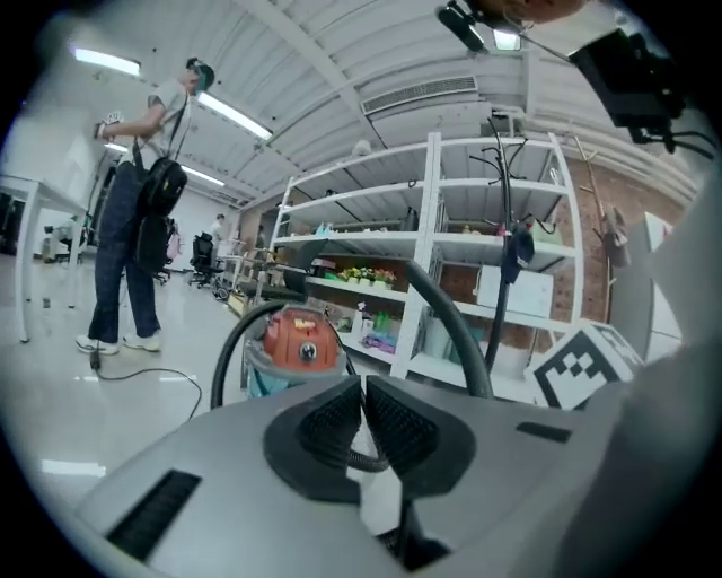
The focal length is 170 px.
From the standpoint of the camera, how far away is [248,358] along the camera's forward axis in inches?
15.86

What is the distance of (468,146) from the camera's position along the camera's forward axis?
102.1cm

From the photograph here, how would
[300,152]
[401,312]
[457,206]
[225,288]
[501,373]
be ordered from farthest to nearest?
[300,152] → [225,288] → [401,312] → [457,206] → [501,373]

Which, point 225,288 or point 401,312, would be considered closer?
point 401,312

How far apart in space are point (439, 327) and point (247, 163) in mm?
4881

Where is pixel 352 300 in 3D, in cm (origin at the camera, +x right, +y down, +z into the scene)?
(-14.8, 16.4, 212.7)

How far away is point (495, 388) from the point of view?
2.462ft

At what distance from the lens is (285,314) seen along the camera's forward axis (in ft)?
1.651

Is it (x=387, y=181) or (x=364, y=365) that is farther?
(x=387, y=181)

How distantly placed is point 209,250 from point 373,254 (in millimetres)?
3790

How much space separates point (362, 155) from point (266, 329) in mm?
2071

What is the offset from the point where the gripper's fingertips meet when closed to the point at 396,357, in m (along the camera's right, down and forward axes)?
(0.204, 0.406, 0.965)

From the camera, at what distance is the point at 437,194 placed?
108.0 cm

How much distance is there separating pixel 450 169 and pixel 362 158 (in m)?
0.883

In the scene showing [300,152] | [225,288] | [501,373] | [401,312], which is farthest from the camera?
[300,152]

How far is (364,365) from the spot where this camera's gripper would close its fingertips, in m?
1.318

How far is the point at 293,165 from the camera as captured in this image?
308.9 cm

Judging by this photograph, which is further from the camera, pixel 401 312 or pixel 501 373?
pixel 401 312

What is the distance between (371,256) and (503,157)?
157.7cm

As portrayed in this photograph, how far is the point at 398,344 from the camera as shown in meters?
1.085

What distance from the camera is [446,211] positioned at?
4.761 ft

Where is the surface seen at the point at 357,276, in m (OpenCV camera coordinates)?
(-0.072, -0.115, 1.670)

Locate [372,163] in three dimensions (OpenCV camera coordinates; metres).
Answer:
(0.087, -1.289, 1.541)

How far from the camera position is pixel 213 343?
961mm

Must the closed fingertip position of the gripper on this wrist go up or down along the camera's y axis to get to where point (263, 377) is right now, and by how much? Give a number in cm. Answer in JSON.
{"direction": "down", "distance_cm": 18.5}

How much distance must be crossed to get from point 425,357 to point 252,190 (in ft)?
19.043

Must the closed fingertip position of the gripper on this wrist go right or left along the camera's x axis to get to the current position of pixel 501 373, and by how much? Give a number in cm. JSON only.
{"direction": "right", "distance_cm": 101.3}
